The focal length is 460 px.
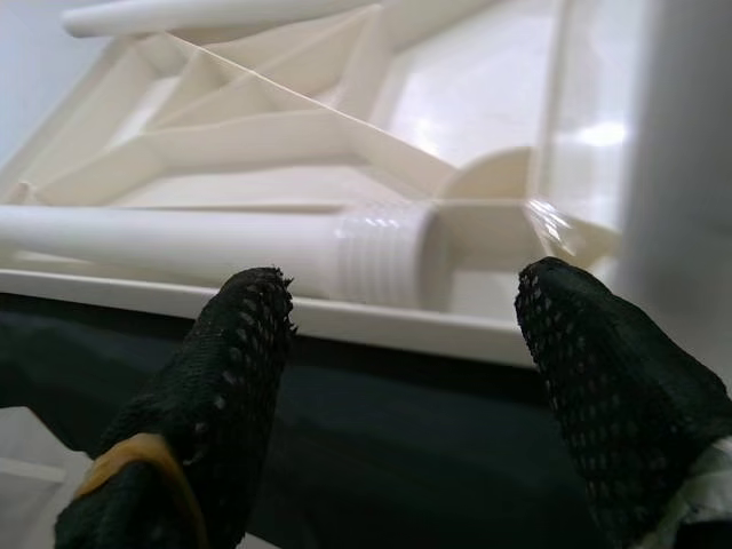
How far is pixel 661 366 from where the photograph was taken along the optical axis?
0.199 ft

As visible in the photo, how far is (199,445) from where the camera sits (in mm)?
56

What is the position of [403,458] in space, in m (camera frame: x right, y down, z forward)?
(0.012, 0.062, 0.152)

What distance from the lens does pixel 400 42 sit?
0.262 metres

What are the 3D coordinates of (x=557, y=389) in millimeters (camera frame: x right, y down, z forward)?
(34, 21, 82)

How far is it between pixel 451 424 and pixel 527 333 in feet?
0.213

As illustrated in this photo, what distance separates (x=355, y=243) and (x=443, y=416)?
0.063 m

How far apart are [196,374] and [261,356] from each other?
1.5 centimetres

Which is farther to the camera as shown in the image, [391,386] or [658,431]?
[391,386]

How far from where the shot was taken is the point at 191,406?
0.057 metres

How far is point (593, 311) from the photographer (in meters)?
0.071

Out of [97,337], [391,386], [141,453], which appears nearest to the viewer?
[141,453]

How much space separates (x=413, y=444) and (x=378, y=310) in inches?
1.87

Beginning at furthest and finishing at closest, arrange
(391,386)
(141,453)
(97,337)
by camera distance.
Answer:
(97,337) > (391,386) > (141,453)

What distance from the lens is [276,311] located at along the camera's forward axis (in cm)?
8.9

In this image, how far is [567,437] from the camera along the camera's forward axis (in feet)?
0.252

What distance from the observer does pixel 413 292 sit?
141mm

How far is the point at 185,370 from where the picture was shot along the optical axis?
63mm

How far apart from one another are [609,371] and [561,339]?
0.58 inches

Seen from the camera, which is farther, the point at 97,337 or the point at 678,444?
the point at 97,337

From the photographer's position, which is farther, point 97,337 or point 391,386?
point 97,337

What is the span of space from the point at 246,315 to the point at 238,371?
13mm

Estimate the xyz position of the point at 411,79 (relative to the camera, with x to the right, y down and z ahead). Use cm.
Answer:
(2.4, -10.1, 24.6)
